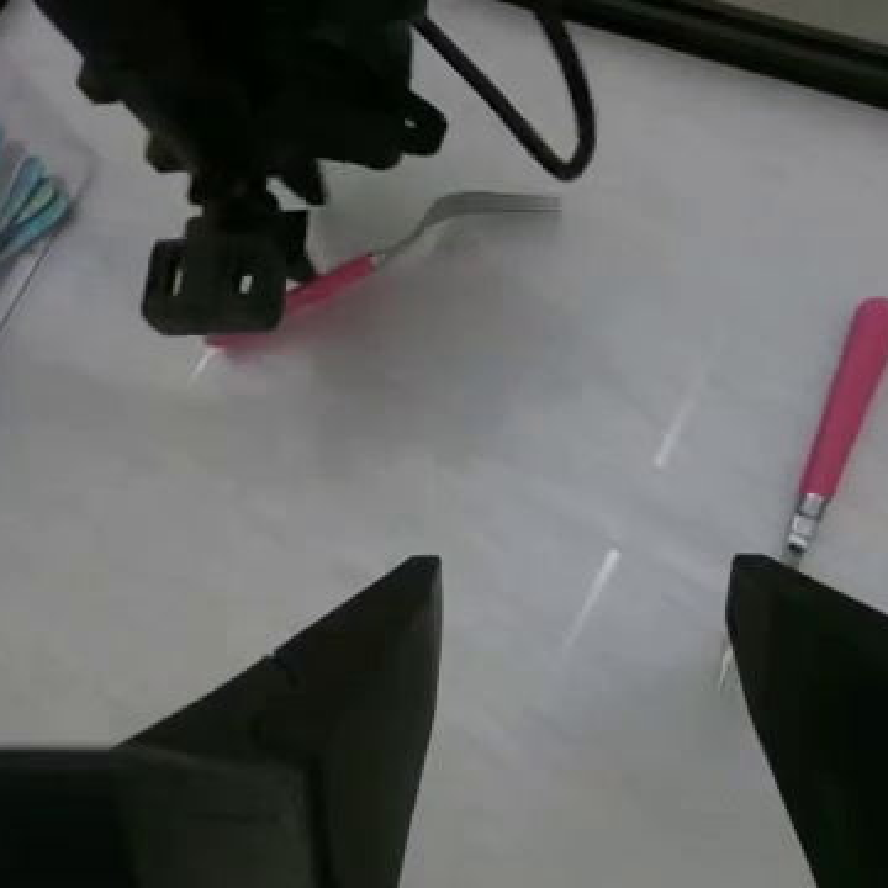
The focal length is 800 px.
In the image seen by the wrist camera, must the arm shift upward or downward to aim at the slim pink-handled metal fork near <457, 205>? Up
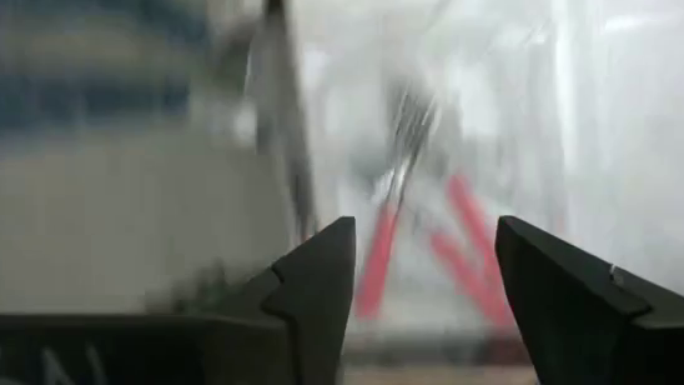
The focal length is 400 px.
In the image seen by the wrist camera, must the arm shift upward or downward to aim at the pink handle near <375, 273>? Down
